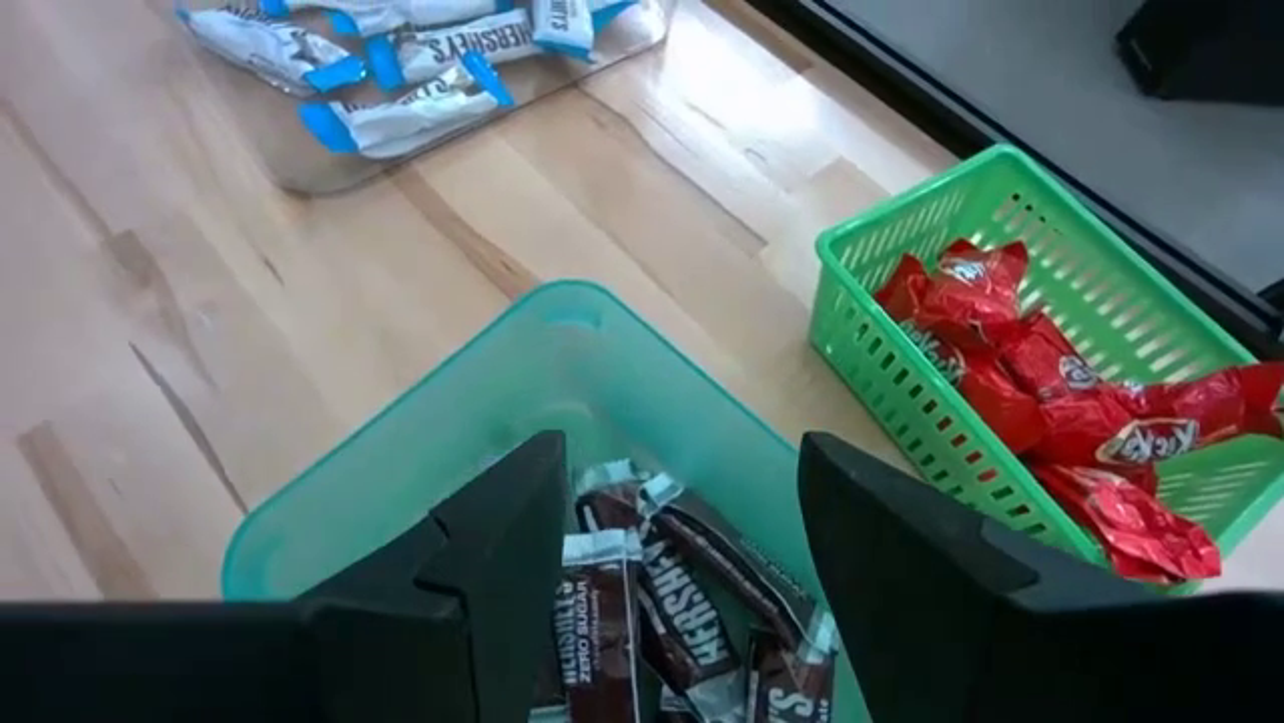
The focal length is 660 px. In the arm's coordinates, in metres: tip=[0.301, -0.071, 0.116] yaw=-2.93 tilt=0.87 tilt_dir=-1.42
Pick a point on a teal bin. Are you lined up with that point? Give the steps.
Teal bin: at (364, 505)
Going straight down, the gripper lands at: (648, 588)
Error right in the image ≈ -0.087 m
Error up in the image ≈ 0.020 m
Image right, in the arm's axes = (cos(yaw), sin(yaw)) = (cos(-2.93), sin(-2.93)) = (-0.978, -0.210)
Image up, in the arm's axes = (-sin(yaw), cos(yaw)) = (0.210, -0.978)
Move = error right · image right + error up · image up = -0.087 · (-0.978, -0.210) + 0.020 · (0.210, -0.978) = (0.089, -0.001) m
Target = tip + move = (0.301, -0.071) + (0.089, -0.001) = (0.390, -0.072) m
Length of the move = √(0.089² + (-0.001)²) = 0.089 m
Lined up (within 0.02 m)? 0.089 ≥ 0.02, so no
